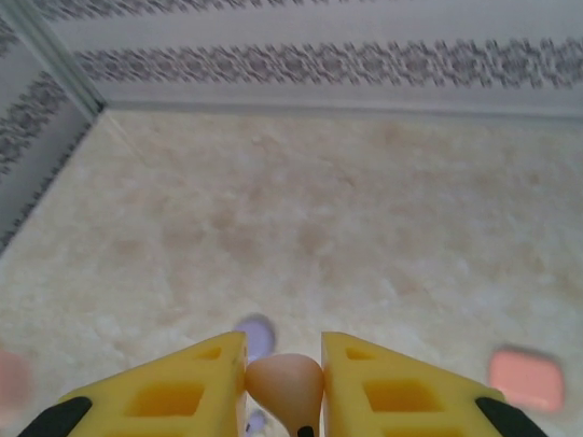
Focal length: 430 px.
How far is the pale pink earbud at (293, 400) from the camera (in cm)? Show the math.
Actual size ≈ 1.4 cm
Opposite edges: (254, 400), (321, 400)
Size in the image = 321 - 254 = 67 px
Depth = focal length * actual size / size in the image = 430 * 1.4 / 67 = 9.0 cm
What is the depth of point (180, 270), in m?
0.561
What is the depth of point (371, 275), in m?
0.490
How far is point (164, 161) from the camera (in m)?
0.693
